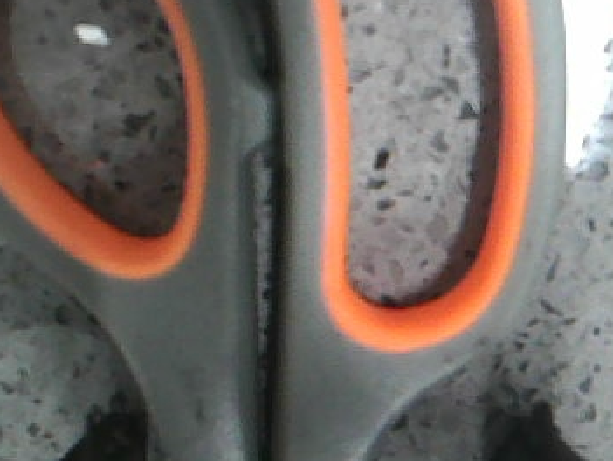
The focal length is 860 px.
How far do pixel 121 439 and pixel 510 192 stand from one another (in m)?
0.06

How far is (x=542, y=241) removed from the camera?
0.11m

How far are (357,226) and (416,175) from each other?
10 mm

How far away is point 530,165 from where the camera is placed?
0.344 feet

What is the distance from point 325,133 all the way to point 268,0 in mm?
17

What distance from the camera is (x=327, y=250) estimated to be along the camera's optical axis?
108 millimetres

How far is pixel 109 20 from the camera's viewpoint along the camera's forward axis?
0.11 meters

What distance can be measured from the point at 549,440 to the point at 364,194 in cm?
3.9

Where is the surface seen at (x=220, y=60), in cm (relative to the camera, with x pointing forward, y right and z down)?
(10.1, -1.0, -2.0)

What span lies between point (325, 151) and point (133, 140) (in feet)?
0.09

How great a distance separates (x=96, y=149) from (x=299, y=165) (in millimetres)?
28

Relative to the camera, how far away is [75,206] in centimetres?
11.0

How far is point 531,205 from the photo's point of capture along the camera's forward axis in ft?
0.35

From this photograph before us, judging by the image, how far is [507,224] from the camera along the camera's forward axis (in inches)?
4.22

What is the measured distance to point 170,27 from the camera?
10.3cm

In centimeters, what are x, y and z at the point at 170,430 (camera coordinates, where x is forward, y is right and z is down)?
(11.5, -1.8, 2.7)

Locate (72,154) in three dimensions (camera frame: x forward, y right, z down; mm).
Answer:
(113, -30, -10)

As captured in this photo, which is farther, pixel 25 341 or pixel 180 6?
pixel 25 341

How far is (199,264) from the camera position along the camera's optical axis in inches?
4.22
